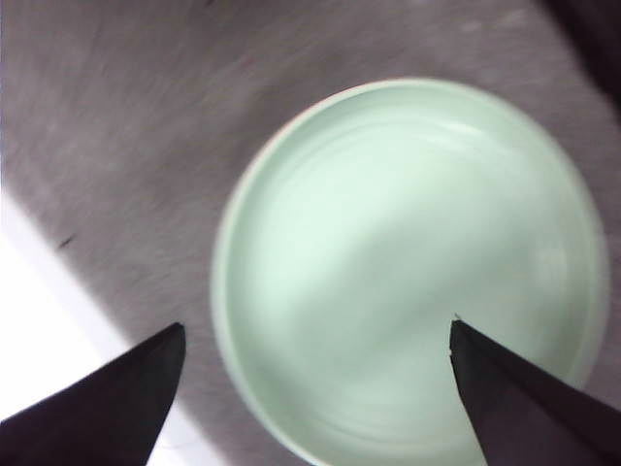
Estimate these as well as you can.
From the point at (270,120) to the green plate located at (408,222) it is one hundred millimetres.
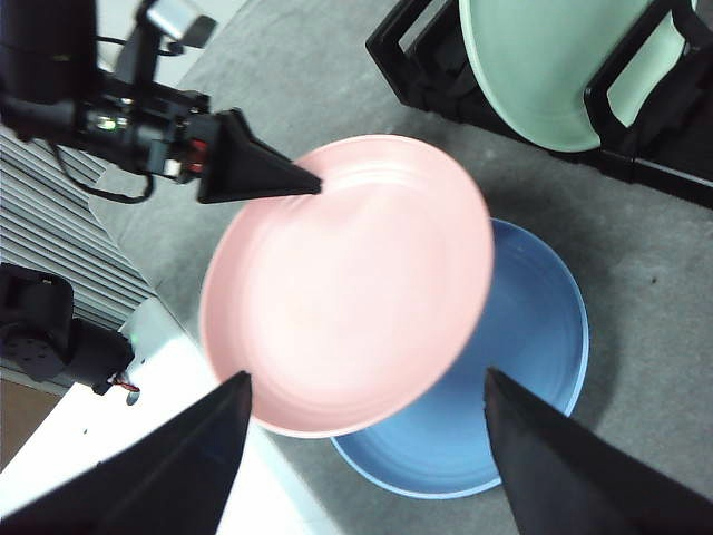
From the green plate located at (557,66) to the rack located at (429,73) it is one hundred thirty-three millimetres.
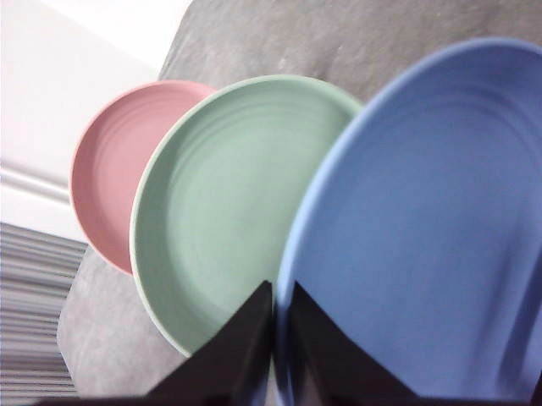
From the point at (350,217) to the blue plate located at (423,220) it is thirty-three millimetres.
